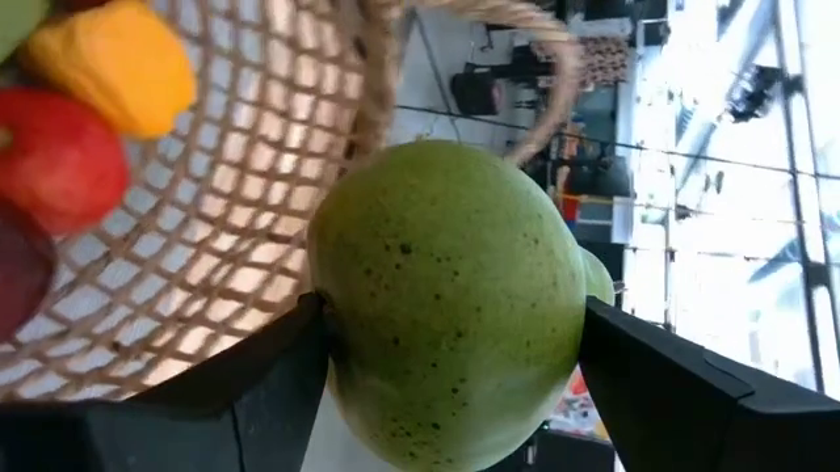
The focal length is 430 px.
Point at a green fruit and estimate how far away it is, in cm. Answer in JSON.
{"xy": [448, 266], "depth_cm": 8.7}
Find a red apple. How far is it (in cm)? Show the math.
Position in the image: (62, 156)
Endpoints: (64, 97), (64, 232)
Size in the image = 232 − 97 = 135 px
True size ≈ 7.2 cm
Depth = focal length × true size / size in the image = 430 × 7.2 / 135 = 22.9 cm
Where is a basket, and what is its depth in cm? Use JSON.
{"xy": [185, 273], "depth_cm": 28.1}
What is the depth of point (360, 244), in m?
0.093
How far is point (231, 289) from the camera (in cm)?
27.2
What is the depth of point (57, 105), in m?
0.218
